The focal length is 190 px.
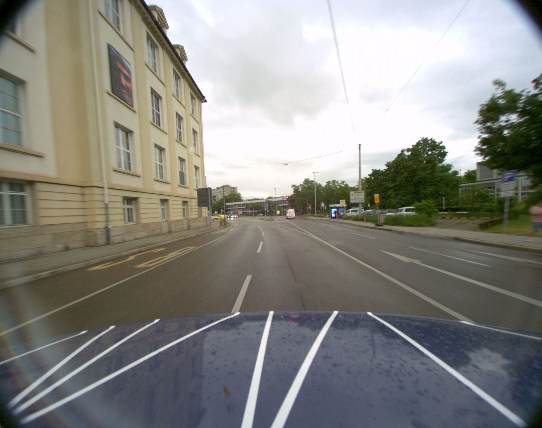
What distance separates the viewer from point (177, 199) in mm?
19371

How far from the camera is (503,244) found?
7907 mm

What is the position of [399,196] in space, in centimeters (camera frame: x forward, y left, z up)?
(4683, -3124, 472)

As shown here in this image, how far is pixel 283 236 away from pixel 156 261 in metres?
8.14

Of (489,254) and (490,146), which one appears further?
(490,146)

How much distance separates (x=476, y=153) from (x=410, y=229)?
9626 millimetres

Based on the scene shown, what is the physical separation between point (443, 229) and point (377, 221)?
8429 millimetres

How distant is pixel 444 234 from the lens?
11247 mm

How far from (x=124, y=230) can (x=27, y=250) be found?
177 inches

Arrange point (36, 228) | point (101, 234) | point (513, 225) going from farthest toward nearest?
point (513, 225)
point (101, 234)
point (36, 228)

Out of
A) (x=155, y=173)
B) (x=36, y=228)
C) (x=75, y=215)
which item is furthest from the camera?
(x=155, y=173)

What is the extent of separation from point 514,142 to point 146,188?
27683 mm

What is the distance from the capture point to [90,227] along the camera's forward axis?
10481 mm

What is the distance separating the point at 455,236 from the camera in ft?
33.7

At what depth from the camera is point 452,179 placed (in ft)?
137

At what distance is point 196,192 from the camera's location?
24260 mm

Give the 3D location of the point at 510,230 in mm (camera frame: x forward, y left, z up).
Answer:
(10519, -13199, -772)

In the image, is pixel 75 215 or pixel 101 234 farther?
pixel 101 234

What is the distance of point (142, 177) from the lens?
14457 millimetres

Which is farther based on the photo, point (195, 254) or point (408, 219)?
point (408, 219)

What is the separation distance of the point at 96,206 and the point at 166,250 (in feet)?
15.2

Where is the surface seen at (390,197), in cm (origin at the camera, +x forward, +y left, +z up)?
(5275, -3287, 519)

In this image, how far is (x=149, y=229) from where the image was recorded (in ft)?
48.7
